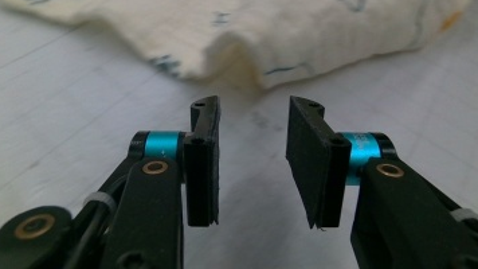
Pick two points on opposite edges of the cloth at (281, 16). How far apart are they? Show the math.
Actual size ≈ 25.9 cm
Endpoints: (42, 16), (458, 16)
Size in the image = 458 − 42 = 416 px
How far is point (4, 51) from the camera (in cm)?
14.8
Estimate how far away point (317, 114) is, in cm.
9.0
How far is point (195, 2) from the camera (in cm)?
18.8
